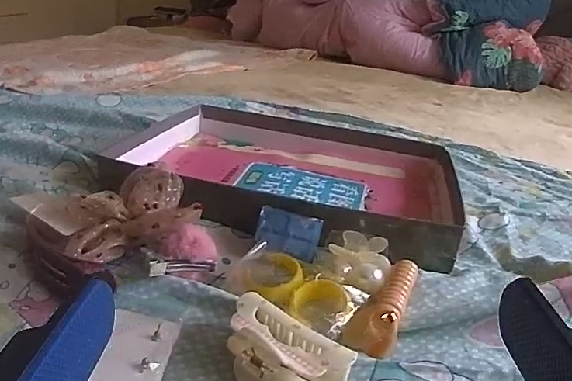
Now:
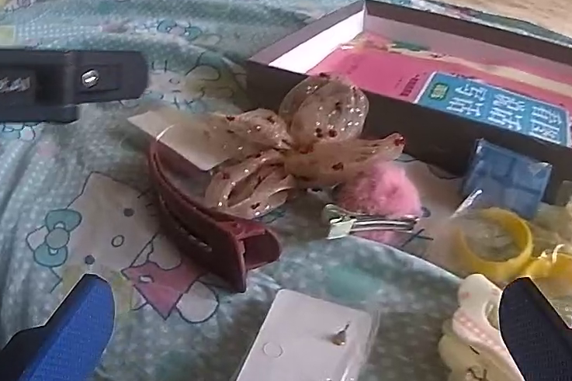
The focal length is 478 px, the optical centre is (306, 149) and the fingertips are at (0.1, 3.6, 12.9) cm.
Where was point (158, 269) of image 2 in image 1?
[33, 301]
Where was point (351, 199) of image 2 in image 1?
[165, 248]
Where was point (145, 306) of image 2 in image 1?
[25, 325]
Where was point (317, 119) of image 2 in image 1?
[145, 196]
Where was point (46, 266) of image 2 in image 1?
out of view
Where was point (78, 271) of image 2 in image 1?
out of view
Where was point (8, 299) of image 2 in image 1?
out of view
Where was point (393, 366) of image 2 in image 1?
[196, 357]
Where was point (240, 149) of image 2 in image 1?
[91, 219]
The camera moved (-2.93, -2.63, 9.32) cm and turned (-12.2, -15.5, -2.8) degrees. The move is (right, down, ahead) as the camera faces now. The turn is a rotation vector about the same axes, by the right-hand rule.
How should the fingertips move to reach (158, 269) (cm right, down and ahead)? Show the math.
In image 1: (33, 301)
Lens distortion: too large to triangulate
Depth by eye ≈ 20.6 cm
Right of the camera ≈ -6.7 cm
Down from the camera ≈ 5.5 cm
Offset = (right, down, depth) - fingertips = (-6.7, 5.5, 20.6) - (0.1, 3.6, 12.9) = (-6.8, 1.9, 7.7) cm
Is that point where the fingertips would close? no
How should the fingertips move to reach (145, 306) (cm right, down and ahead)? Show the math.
In image 1: (25, 325)
Lens distortion: too large to triangulate
Depth by eye ≈ 19.1 cm
Right of the camera ≈ -7.0 cm
Down from the camera ≈ 6.8 cm
Offset = (right, down, depth) - fingertips = (-7.0, 6.8, 19.1) - (0.1, 3.6, 12.9) = (-7.1, 3.2, 6.2) cm
Is that point where the fingertips would close? no
